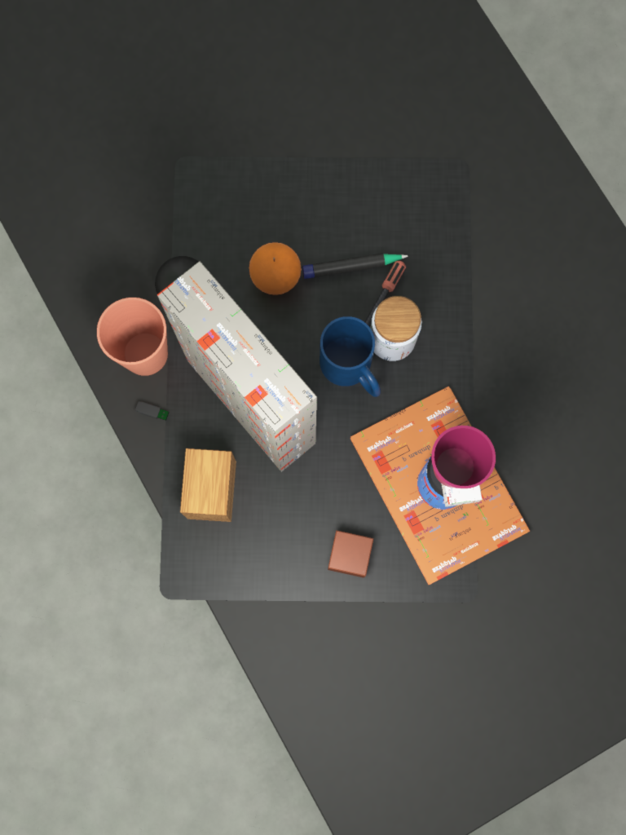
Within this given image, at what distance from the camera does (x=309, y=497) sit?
1408 mm

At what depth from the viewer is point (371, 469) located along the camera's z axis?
55.26 inches

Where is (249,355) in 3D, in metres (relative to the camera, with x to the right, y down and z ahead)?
(-0.068, -0.066, 1.140)

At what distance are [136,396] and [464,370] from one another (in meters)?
0.438

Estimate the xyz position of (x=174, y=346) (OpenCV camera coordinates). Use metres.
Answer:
(-0.185, -0.096, 1.447)

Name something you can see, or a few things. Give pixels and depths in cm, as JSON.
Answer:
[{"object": "jar", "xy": [395, 328], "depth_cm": 134.6}, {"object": "mug", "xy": [347, 351], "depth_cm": 144.1}]

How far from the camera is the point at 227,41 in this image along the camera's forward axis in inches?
60.38

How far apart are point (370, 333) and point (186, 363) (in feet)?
0.850

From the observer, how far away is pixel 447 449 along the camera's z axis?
49.26 inches

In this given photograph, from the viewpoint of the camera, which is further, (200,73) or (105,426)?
(105,426)

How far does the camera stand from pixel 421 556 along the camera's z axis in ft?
4.535

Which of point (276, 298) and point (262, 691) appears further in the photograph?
point (276, 298)

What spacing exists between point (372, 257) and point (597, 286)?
1.014 feet

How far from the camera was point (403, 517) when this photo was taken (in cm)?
139.2

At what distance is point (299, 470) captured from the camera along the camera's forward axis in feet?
4.642

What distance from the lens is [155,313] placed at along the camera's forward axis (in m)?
1.356

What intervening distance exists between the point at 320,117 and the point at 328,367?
1.258 ft

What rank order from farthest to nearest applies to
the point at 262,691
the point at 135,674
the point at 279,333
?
the point at 135,674
the point at 279,333
the point at 262,691
